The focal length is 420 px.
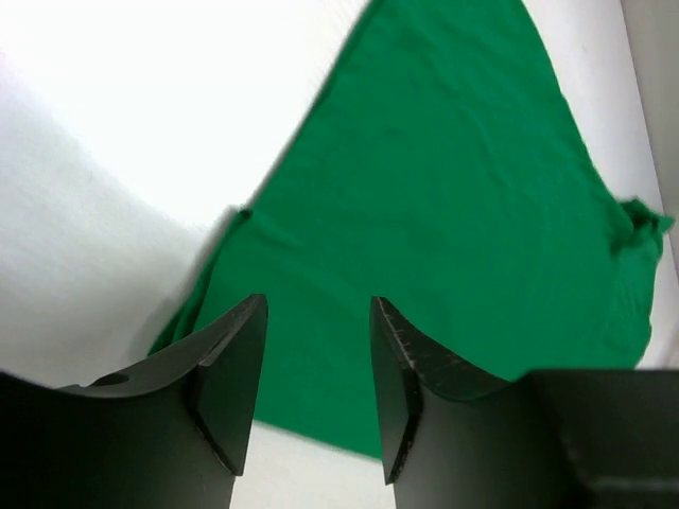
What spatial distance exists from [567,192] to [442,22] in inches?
8.80

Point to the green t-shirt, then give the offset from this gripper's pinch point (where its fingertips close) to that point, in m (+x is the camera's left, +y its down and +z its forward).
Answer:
[456,212], offset (-0.098, -0.050, 0.157)

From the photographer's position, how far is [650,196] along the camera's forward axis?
1.765 feet

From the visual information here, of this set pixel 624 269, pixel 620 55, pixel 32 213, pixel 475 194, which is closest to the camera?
pixel 32 213

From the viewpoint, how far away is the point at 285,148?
219 millimetres

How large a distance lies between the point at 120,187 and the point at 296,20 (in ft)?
0.397

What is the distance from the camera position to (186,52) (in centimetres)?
18.3

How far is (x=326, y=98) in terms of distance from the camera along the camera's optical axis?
0.749ft

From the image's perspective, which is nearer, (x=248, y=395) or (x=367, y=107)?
(x=248, y=395)

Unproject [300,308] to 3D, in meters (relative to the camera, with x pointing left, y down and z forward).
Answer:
(0.018, 0.029, 0.240)

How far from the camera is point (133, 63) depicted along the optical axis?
17.1 cm

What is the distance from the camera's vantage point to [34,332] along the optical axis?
166 millimetres

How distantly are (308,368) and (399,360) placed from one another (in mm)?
171

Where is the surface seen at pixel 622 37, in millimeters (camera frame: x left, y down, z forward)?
(-296, -225, 419)

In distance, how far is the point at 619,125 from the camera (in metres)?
0.447

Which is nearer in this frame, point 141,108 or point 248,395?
point 248,395

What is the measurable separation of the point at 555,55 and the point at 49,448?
430 mm

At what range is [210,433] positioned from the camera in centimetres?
8.6
